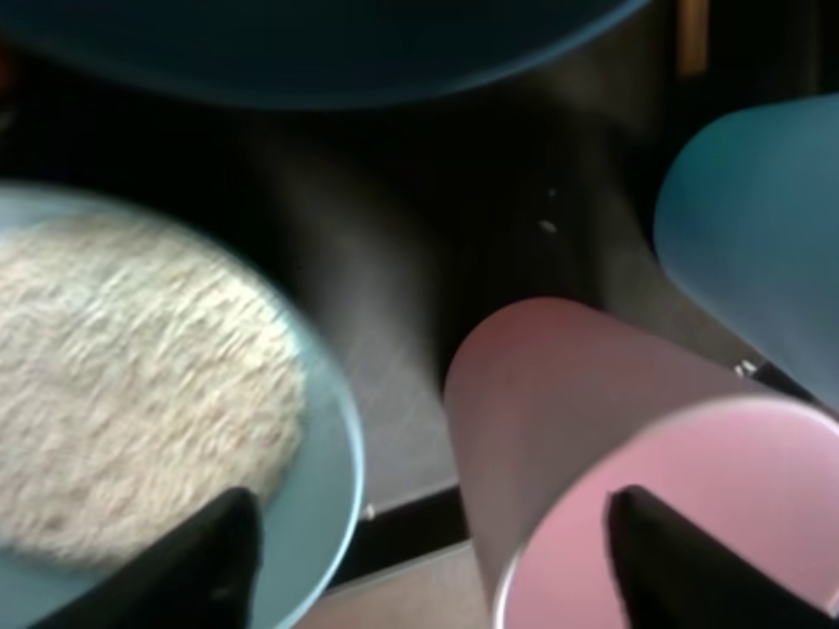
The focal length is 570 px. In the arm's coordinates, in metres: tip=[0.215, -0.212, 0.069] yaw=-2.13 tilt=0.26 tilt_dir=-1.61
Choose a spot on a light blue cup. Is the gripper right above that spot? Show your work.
Light blue cup: pixel (825, 200)
Spot straight below the gripper: (373, 350)
Offset right in the picture ≈ 0.075 m
Offset up in the picture ≈ 0.050 m
Picture right, in the arm's axes = (cos(yaw), sin(yaw)) = (cos(-2.13), sin(-2.13)) = (-0.531, -0.848)
Picture up, in the arm's axes = (-sin(yaw), cos(yaw)) = (0.848, -0.531)
Move = offset right * picture right + offset up * picture up = 0.075 * (-0.531, -0.848) + 0.050 * (0.848, -0.531) = (0.003, -0.090) m
Goal = tip + move = (0.215, -0.212) + (0.003, -0.090) = (0.218, -0.302) m
Distance to move = sqrt(0.003^2 + (-0.090)^2) = 0.090 m
Lined up (within 0.02 m)? 0.090 >= 0.02, so no
